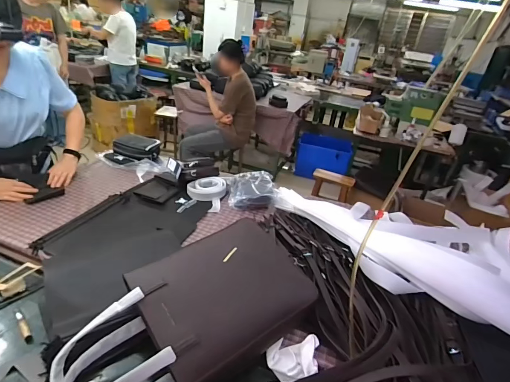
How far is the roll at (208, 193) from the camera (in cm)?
130.9
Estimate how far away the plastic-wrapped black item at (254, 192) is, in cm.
132.6
